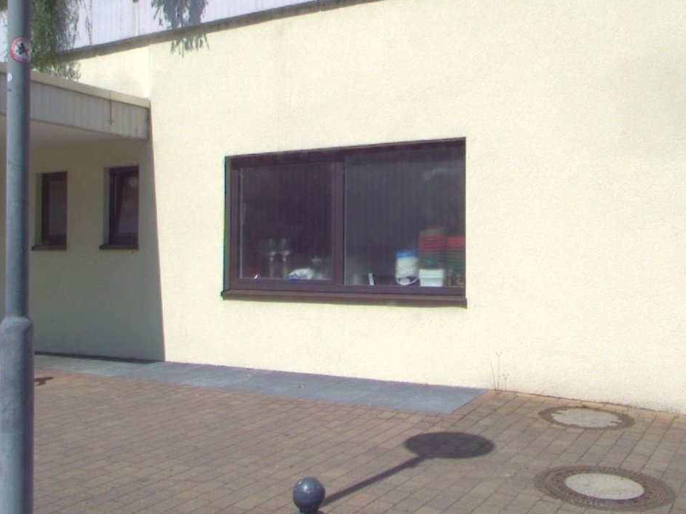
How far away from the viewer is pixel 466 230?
679 centimetres

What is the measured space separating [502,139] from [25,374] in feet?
18.3

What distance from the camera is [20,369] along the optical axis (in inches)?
323

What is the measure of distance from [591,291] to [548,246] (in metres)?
0.54

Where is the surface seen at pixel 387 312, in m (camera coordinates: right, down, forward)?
(0.46, 0.54, 7.23)

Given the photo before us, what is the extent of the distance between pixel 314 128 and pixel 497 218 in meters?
2.25

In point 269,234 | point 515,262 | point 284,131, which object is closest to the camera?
point 515,262

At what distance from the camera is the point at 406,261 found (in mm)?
7349

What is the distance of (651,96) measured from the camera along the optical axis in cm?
599

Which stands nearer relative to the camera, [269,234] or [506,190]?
[506,190]

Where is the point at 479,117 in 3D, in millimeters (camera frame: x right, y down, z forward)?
(1301, -1281, 6746)

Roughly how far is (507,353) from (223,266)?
3.44 metres

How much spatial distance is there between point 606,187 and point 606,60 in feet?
3.50

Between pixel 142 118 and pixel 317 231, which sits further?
pixel 317 231

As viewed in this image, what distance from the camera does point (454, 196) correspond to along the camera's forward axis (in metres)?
7.00

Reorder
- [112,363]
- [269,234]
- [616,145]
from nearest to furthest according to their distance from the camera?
[616,145], [112,363], [269,234]

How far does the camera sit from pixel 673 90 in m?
5.92

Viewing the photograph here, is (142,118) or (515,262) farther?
(142,118)

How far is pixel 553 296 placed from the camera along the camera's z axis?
6.43 metres

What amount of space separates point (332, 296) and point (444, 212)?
150 cm

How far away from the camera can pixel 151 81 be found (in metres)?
8.89

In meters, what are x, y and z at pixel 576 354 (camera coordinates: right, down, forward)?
(2.07, 0.83, 6.29)

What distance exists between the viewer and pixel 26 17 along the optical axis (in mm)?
2452
